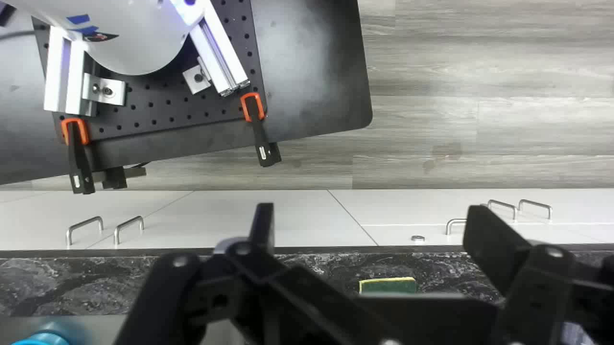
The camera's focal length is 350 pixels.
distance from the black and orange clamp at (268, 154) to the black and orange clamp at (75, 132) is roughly 27.6 cm
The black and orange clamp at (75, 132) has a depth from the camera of 50.2 cm.
